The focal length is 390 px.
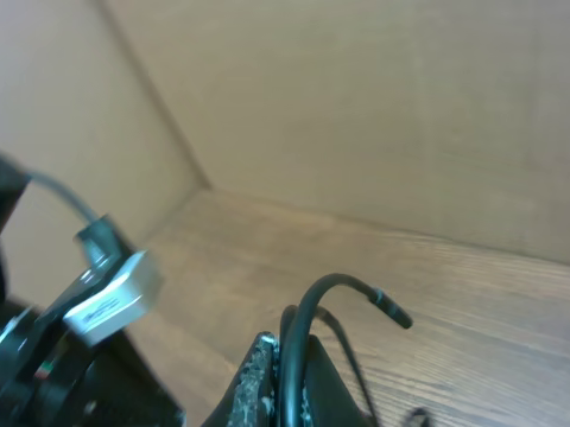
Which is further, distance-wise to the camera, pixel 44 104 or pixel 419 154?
pixel 44 104

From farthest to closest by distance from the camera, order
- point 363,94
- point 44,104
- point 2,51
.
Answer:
point 44,104 → point 2,51 → point 363,94

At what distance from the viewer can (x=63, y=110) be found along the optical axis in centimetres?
88.4

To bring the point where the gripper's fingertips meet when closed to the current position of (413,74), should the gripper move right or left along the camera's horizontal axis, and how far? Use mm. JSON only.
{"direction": "right", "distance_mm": 176}

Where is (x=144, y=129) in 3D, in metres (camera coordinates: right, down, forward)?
(-0.371, -0.222, 1.029)

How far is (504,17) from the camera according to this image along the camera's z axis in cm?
41.6

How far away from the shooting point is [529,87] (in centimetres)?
44.7

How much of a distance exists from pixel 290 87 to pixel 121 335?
0.538 meters

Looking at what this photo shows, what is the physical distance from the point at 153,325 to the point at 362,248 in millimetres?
466

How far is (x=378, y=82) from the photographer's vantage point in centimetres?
56.8

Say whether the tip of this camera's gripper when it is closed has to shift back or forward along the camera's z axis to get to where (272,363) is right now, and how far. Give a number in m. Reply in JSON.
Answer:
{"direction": "back", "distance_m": 0.019}

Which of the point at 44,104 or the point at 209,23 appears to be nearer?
the point at 209,23

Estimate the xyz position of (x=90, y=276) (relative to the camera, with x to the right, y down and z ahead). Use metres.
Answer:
(-0.112, 0.037, 0.225)

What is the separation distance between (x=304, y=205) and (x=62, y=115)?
0.589 metres

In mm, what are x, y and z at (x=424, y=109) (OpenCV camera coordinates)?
(203, -151, 551)

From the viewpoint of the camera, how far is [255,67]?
27.65 inches

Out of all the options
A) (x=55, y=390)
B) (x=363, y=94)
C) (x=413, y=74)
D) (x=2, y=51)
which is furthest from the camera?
(x=2, y=51)

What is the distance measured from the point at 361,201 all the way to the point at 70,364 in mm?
633

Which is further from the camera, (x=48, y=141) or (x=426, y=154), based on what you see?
(x=48, y=141)

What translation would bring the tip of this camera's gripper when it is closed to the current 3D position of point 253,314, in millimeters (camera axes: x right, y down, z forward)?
(-62, 160, 647)

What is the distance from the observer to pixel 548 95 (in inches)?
17.33

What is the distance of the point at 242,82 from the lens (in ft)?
2.463

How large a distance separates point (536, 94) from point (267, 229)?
609 millimetres

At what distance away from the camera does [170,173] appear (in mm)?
1108

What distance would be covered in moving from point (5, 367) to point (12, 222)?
0.774m

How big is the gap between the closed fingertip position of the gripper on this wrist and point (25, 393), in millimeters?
175

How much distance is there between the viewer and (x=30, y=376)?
7.97 inches
